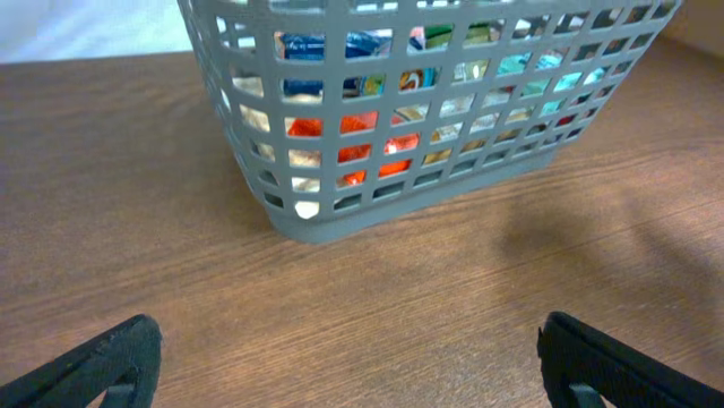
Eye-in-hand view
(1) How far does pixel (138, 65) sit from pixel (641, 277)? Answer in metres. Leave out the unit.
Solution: 0.620
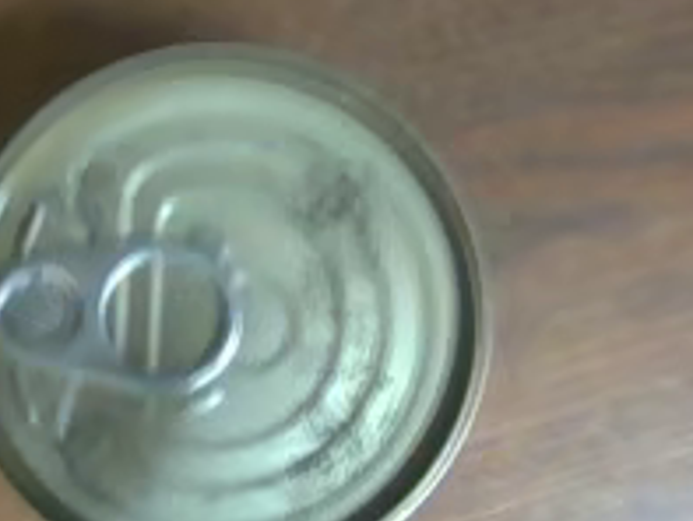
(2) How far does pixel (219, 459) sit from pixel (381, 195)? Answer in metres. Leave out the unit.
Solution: 0.045
